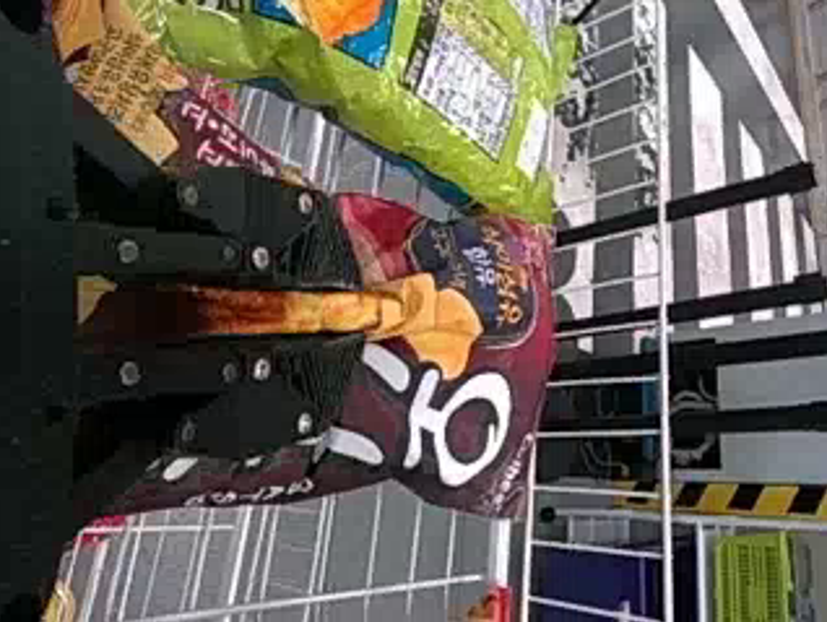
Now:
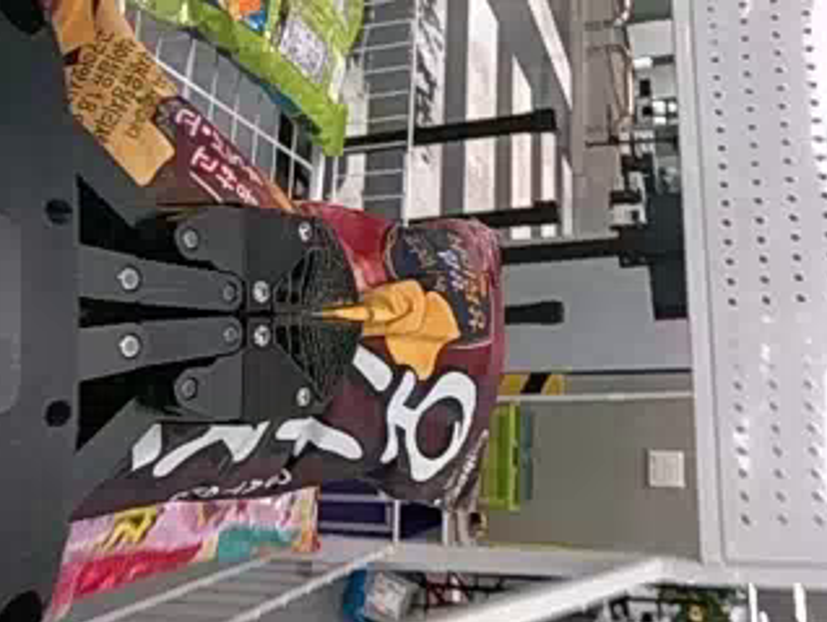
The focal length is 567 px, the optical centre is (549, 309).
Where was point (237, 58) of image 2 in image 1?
[349, 122]
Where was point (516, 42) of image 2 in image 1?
[742, 109]
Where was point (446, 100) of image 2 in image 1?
[671, 176]
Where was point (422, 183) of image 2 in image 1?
[653, 265]
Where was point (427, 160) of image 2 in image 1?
[657, 240]
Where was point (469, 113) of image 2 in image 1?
[697, 186]
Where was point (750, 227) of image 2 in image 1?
out of view
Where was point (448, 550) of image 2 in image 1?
out of view
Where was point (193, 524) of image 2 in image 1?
out of view
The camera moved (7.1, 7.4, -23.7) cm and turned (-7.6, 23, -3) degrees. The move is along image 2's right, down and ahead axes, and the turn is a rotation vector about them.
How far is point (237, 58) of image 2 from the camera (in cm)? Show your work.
Match in image 1: (349, 122)
Lens distortion: small
With the camera's turn undone = (349, 122) rotated by (7.6, -23, 3) degrees = (20, -57)
Parallax in x = 20 - 237 = -217 px
Pixels from centre = 20 - 549 = -529 px
Depth = (focal length * move right - pixels from centre * move ahead) / parallax = (567 * 7.1 - (-529) * (-23.7)) / (-217) = (4025.7 - 12537.3) / (-217) = -8511.6 / (-217) = 39.2 cm
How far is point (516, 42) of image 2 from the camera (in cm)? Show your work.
Match in image 1: (742, 109)
Lens distortion: small
With the camera's turn undone = (742, 109) rotated by (7.6, -23, 3) degrees = (523, 38)
Parallax in x = 523 - 516 = 7 px, too small to triangulate
Depth ~ 437.6 cm
